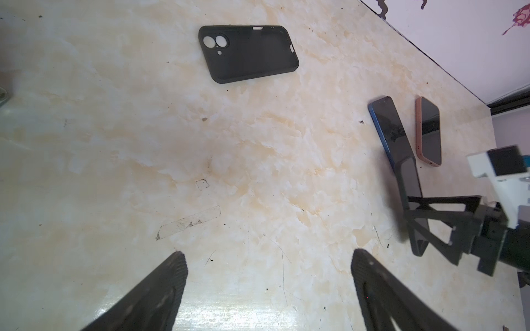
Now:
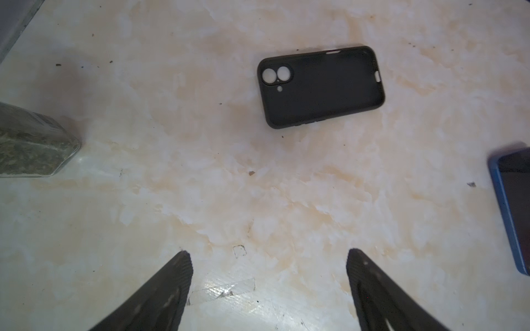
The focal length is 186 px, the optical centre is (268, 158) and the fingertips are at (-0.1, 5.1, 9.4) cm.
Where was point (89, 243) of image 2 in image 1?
[31, 196]
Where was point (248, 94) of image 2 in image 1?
[192, 56]
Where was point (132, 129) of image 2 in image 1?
[74, 82]
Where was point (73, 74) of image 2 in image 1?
out of view
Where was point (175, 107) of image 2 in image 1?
[121, 63]
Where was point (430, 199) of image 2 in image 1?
[339, 132]
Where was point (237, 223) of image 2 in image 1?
[197, 161]
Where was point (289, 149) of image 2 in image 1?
[234, 100]
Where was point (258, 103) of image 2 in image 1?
[202, 63]
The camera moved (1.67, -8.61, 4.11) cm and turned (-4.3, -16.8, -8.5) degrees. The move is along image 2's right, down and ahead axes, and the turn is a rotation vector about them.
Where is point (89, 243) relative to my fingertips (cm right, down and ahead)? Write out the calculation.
Same point in image 1: (31, 196)
Lens distortion: small
Without the rotation = (31, 196) rotated by (4.3, 16.8, 8.5) degrees = (137, 151)
Shift in y = 151 - 243 = -92 px
Pixels from centre = 151 - 158 = -7 px
Depth = (focal length × move down - pixels from centre × move ahead) / shift = (186 × (-8.61) - (-7) × 4.11) / (-92) = (-1601.46 - (-28.77)) / (-92) = -1572.69 / (-92) = 17.1 cm
Right of the camera ≈ -16.5 cm
Down from the camera ≈ 7.4 cm
From the fingertips = (right, down, depth) - fingertips = (-16.5, 7.4, 17.1) - (-0.1, 5.1, 9.4) = (-16.4, 2.3, 7.7) cm
Is that point where the fingertips would close? no
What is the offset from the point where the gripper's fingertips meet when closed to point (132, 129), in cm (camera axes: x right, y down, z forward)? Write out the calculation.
Same point in image 1: (74, 82)
Lens distortion: small
Without the rotation = (74, 82) rotated by (4.3, 16.8, 8.5) degrees = (170, 63)
Shift in y = 63 - 129 = -66 px
Pixels from centre = 63 - 158 = -95 px
Depth = (focal length × move down - pixels from centre × move ahead) / shift = (186 × (-8.61) - (-95) × 4.11) / (-66) = (-1601.46 - (-390.45)) / (-66) = -1211.01 / (-66) = 18.3 cm
Right of the camera ≈ -13.4 cm
Down from the camera ≈ -2.6 cm
From the fingertips = (right, down, depth) - fingertips = (-13.4, -2.6, 18.3) - (-0.1, 5.1, 9.4) = (-13.3, -7.7, 8.9) cm
Is that point where the fingertips would close? no
